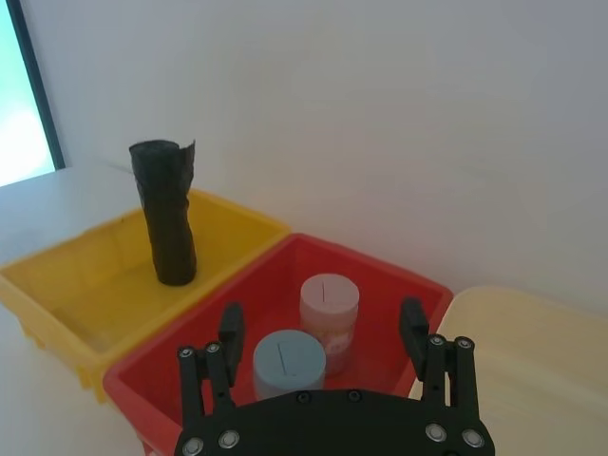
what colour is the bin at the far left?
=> yellow
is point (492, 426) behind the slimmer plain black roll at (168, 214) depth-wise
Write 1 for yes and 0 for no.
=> 0
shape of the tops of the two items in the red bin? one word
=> round
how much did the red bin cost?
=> can't tell from the photo
